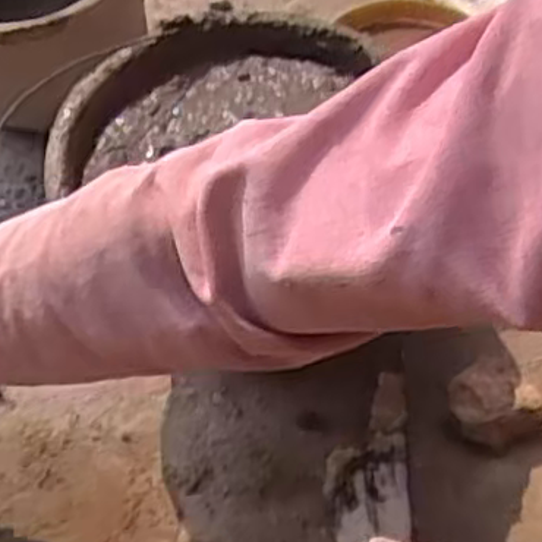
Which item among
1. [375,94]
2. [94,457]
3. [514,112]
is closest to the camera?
[514,112]

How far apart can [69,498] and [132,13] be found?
13.28 inches

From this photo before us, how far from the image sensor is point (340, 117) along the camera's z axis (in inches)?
12.40

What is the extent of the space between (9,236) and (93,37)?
292 mm

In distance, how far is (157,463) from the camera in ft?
2.02

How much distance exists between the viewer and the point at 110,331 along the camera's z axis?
394 millimetres

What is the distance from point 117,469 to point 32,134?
30.4 cm

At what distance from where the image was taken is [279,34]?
63.6cm

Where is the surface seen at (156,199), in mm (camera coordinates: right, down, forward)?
(-45, -28, 367)

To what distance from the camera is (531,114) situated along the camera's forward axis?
0.25 meters

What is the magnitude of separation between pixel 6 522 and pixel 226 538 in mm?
137

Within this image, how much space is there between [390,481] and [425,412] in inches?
1.94

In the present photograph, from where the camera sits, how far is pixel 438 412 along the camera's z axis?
60.4 centimetres

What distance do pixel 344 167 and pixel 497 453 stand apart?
13.69 inches

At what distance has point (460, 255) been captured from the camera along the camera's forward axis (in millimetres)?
278

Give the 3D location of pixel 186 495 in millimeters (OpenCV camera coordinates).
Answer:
(-52, 141, 603)

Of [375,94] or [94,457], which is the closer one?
[375,94]

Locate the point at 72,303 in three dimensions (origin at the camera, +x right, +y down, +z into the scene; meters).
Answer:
(-0.081, 0.013, 0.396)

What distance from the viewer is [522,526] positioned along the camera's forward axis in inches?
22.79

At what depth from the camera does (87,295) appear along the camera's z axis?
1.280ft

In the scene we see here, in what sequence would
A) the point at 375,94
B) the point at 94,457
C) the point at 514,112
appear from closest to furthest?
the point at 514,112 < the point at 375,94 < the point at 94,457
